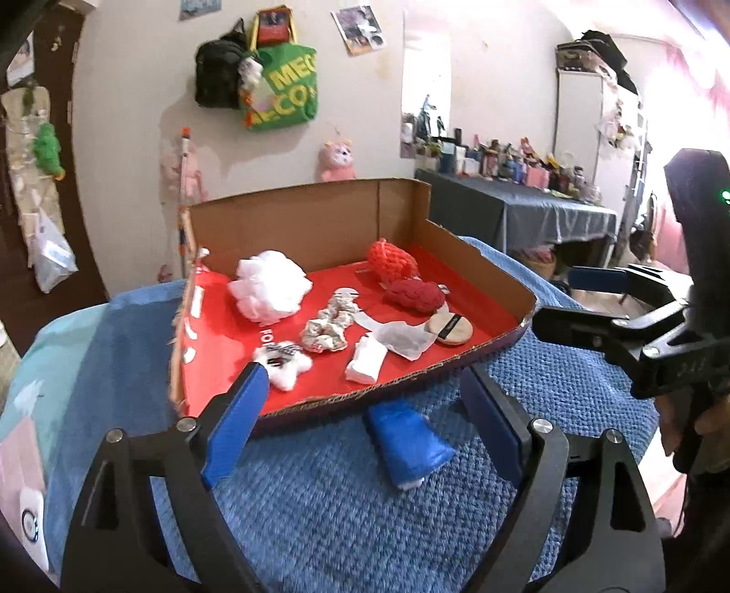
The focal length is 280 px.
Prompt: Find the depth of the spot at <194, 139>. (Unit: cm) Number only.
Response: 96.4

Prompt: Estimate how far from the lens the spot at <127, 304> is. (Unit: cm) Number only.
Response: 34.2

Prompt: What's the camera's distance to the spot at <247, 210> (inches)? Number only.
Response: 13.8

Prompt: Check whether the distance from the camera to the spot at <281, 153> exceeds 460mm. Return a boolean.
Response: True

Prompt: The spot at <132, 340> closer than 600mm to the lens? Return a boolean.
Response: True

